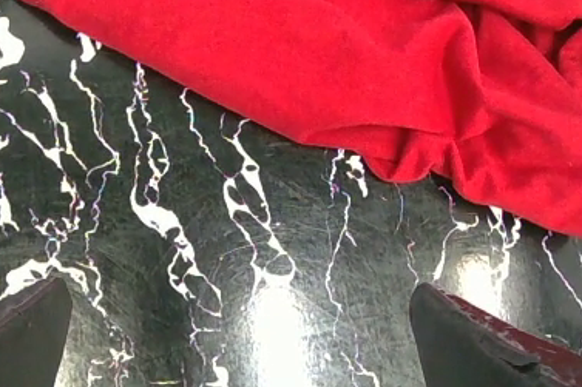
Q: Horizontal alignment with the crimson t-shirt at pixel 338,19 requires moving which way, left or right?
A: Right, I think.
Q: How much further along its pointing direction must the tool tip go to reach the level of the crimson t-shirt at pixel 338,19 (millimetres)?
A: Looks like 238 millimetres.
